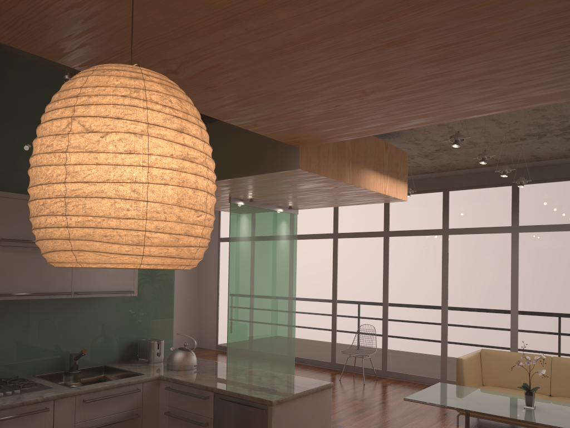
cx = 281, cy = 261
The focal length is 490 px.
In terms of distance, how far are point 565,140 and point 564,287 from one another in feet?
6.73

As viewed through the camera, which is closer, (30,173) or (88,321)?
(30,173)

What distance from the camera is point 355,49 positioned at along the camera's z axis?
2.27 metres

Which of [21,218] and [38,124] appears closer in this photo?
[21,218]

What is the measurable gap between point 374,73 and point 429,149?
13.8ft

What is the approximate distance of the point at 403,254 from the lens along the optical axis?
8194 millimetres

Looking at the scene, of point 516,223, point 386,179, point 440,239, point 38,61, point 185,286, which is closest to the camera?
point 38,61

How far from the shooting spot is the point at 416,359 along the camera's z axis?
8015 millimetres

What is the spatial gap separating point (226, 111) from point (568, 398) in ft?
16.3

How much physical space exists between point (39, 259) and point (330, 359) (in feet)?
20.8

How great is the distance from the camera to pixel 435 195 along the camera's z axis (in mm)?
7888

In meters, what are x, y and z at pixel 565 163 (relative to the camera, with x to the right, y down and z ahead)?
(3.91, -1.36, 6.77)

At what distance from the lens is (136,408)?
3.85 m

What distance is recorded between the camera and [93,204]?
95 centimetres

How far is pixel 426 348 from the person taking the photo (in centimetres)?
792

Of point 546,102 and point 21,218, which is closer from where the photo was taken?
point 546,102

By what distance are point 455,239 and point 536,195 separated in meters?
1.29

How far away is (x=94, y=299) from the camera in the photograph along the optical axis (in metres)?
4.34

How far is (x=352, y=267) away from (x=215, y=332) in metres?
3.77

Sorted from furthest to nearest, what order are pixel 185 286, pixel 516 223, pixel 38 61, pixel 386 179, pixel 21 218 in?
pixel 185 286 → pixel 516 223 → pixel 386 179 → pixel 38 61 → pixel 21 218

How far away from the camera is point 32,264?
354 cm

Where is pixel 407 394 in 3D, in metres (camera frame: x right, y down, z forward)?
(1.85, 1.94, 7.19)

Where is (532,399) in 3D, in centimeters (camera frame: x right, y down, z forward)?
(228, 125, 446)
